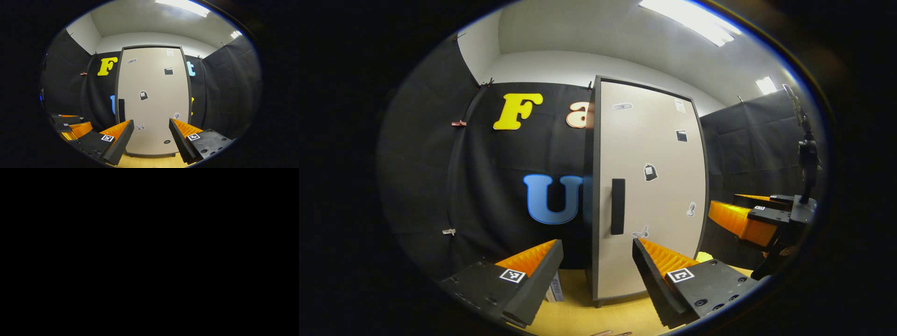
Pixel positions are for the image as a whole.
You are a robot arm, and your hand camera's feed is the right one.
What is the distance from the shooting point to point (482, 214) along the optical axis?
621 mm

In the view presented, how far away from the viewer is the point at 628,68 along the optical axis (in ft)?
3.70

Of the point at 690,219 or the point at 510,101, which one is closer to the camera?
the point at 690,219

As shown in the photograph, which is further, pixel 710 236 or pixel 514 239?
pixel 710 236

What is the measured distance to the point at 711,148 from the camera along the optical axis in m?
1.02

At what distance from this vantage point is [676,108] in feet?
1.40

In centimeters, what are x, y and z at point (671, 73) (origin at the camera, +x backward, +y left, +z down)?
(-128.2, -91.3, -134.1)

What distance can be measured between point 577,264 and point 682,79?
7.690 feet

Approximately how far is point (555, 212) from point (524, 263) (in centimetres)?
69.2

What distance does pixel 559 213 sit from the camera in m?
0.74

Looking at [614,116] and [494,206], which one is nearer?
[614,116]

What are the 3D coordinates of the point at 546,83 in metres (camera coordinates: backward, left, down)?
(-0.844, 0.354, -0.697)

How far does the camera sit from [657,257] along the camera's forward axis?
0.10 metres

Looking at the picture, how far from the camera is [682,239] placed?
365 mm

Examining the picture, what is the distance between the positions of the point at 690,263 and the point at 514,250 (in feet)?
2.95

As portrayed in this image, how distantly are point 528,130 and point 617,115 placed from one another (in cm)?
59.5

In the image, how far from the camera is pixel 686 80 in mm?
1300
